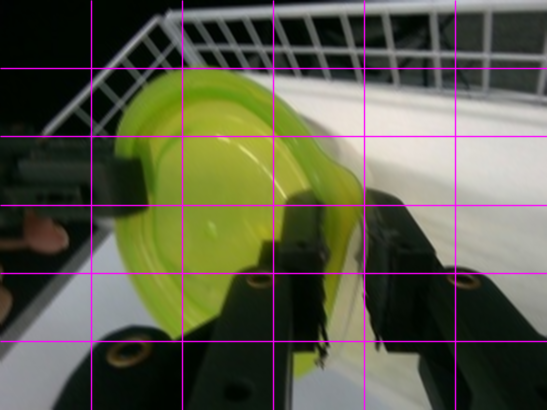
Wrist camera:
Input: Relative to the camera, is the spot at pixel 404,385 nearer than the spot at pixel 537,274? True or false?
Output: False.
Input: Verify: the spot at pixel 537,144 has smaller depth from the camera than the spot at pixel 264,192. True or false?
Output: False.
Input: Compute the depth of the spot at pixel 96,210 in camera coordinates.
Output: 0.142 metres.
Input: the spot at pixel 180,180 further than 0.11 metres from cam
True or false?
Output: True.
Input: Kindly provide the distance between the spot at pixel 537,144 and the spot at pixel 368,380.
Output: 0.235 metres.
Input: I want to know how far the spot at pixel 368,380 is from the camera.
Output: 0.311 metres.
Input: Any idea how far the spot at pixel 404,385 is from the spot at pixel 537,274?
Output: 0.201 metres.
